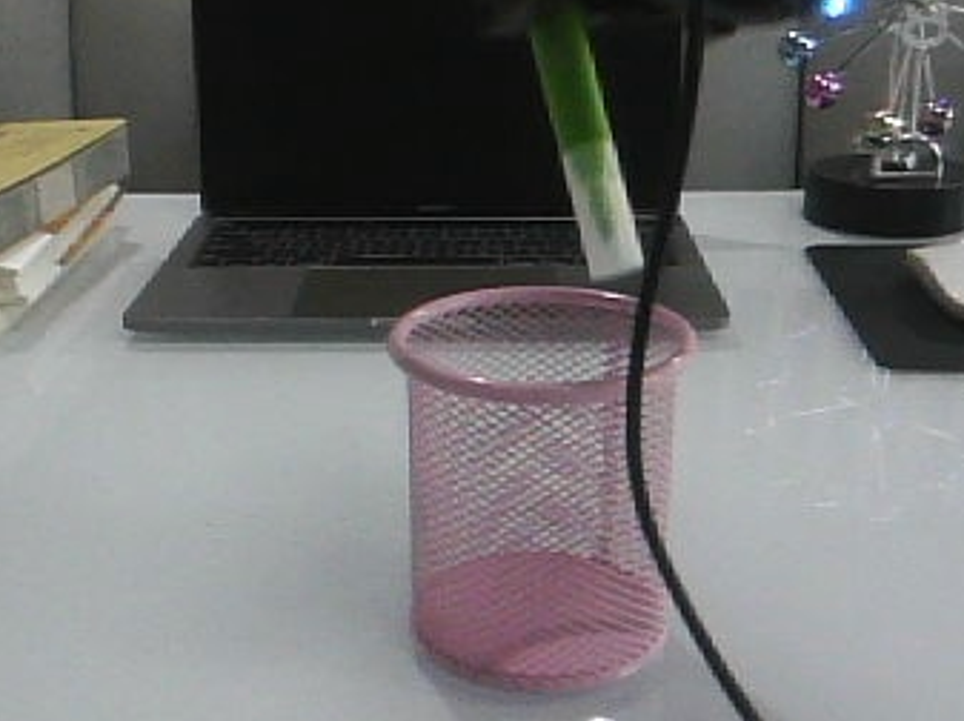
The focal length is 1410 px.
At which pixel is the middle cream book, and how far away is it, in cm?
(10, 273), 69.7 cm
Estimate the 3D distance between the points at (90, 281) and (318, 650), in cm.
42.4
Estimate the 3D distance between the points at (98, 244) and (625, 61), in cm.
33.7
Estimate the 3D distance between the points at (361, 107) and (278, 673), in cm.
53.4
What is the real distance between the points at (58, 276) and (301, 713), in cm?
44.2
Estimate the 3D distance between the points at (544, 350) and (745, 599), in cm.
10.5
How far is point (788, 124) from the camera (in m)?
1.137
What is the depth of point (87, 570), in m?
0.484
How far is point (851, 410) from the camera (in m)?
0.605
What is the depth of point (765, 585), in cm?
47.1
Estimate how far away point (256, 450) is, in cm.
57.8
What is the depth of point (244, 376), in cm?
65.4
